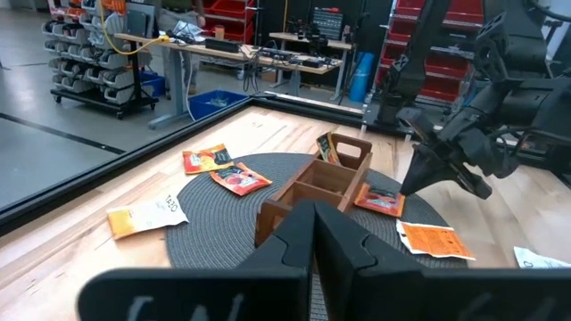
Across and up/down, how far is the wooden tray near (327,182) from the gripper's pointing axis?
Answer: Right 5 cm, down 12 cm.
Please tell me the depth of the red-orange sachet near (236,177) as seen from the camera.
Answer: 44 cm.
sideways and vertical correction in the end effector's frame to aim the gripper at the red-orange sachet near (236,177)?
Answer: Left 9 cm, down 11 cm.
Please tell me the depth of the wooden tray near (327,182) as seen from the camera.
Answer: 43 cm.
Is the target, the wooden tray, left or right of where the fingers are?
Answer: Right.
